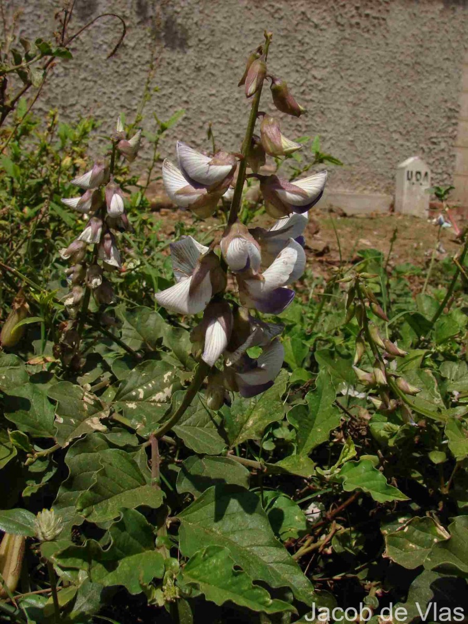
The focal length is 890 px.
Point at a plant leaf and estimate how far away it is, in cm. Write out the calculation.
Position in the image: (242, 537)
Edges: (194, 502), (314, 595)
Apparent span = √((314 - 194)² + (595 - 502)²) = 152 px
Physical span ≈ 5.7 cm
Depth = focal length · physical span / apparent span = 890 · 5.7 / 152 = 33.4 cm
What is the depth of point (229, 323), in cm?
31.4
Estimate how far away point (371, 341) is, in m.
0.368
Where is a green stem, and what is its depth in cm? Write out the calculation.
Position in the image: (246, 144)
Edges: (231, 223), (269, 32)
Apparent span = √((269 - 231)² + (223 - 32)²) = 195 px
Physical span ≈ 6.8 cm
Depth = focal length · physical span / apparent span = 890 · 6.8 / 195 = 31.0 cm
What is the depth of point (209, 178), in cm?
30.4
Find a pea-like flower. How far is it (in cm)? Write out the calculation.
Position in the image: (192, 277)
Edges: (182, 313), (200, 244)
Apparent span = √((200 - 182)² + (313 - 244)²) = 71 px
Physical span ≈ 2.5 cm
Depth = focal length · physical span / apparent span = 890 · 2.5 / 71 = 31.3 cm
